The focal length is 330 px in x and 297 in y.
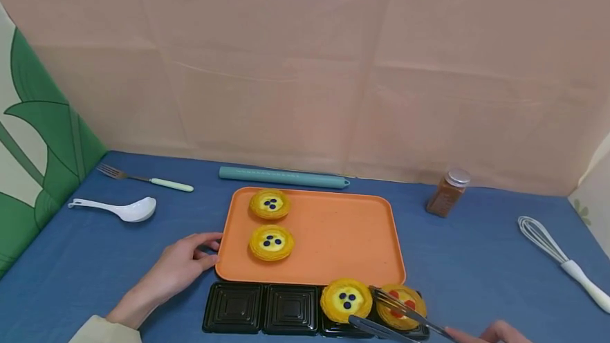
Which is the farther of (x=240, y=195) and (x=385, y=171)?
(x=385, y=171)

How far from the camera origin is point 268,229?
54.2cm

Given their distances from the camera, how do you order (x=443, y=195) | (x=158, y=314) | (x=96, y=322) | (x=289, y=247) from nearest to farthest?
(x=96, y=322)
(x=158, y=314)
(x=289, y=247)
(x=443, y=195)

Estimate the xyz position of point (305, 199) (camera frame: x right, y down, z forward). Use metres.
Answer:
(0.001, 0.061, 0.635)

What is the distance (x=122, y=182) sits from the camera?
640 mm

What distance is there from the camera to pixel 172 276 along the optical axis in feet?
1.36

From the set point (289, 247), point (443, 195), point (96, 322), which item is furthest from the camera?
point (443, 195)

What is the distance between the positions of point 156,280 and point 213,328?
0.11 metres

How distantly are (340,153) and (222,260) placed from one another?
328mm

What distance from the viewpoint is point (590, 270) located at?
22.78 inches

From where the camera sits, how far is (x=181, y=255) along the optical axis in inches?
17.28

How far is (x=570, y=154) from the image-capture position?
0.64 meters

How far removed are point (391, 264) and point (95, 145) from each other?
2.052 ft

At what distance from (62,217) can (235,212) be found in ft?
0.98

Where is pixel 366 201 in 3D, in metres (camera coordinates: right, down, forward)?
(0.122, 0.066, 0.644)

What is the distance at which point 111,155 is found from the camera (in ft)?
2.31

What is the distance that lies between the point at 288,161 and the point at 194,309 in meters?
0.36

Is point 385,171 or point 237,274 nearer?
point 237,274

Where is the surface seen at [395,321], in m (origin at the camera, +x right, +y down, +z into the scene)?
(0.126, 0.231, 0.436)

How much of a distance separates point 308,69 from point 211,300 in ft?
1.38

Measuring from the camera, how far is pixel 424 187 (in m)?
0.72

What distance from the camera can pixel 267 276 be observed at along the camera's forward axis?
497 mm
